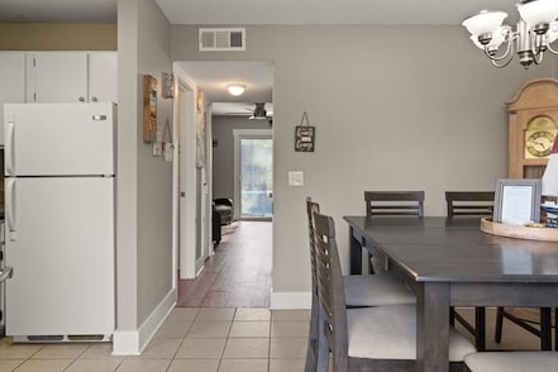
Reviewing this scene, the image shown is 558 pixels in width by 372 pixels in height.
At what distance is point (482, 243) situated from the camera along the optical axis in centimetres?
180

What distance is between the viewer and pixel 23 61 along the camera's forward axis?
3559mm

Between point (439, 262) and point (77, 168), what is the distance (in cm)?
249

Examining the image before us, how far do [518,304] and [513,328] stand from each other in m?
2.26

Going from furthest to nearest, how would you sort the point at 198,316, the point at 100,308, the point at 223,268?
the point at 223,268 > the point at 198,316 > the point at 100,308

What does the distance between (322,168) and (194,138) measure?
171cm

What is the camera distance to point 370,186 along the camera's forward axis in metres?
3.84

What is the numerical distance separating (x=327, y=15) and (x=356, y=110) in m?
0.83

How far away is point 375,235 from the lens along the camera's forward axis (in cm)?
203

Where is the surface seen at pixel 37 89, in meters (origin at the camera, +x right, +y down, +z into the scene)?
(-1.89, -0.76, 3.56)

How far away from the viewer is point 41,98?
11.7 feet

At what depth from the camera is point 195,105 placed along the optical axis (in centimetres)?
494

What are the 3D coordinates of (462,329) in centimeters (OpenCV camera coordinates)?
(135, 106, 316)

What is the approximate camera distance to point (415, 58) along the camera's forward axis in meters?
3.79

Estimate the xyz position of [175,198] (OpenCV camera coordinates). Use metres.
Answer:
(-0.95, 0.11, 4.13)

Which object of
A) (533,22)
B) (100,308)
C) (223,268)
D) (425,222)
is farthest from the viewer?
(223,268)

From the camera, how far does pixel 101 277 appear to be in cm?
305

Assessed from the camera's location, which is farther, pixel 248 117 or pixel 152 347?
pixel 248 117

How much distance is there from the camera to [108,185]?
3.03 meters

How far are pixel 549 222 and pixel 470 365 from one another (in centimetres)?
94

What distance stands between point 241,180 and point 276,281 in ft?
21.6

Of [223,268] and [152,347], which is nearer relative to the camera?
[152,347]

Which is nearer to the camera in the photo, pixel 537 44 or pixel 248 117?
pixel 537 44
